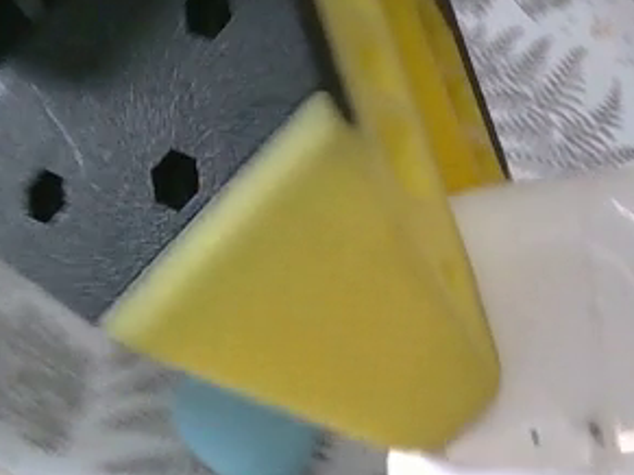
farther from camera: the spot at (197, 188) than the spot at (434, 46)?
no
I need the actual distance from the case near (604, 467) to the spot at (218, 136), not the on-screen one. I need it in m. No need to be exact.
0.05 meters
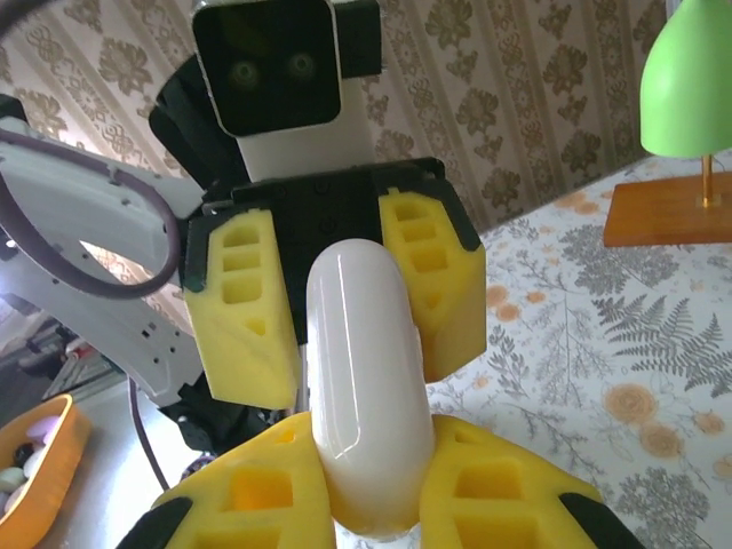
farther from camera: the spot at (603, 187) than the white charging case near (364, 366)?
yes
I need the actual distance from the white charging case near (364, 366) to the spot at (563, 355), not the on-screen one. I need it in m. No need to be exact.
0.44 meters
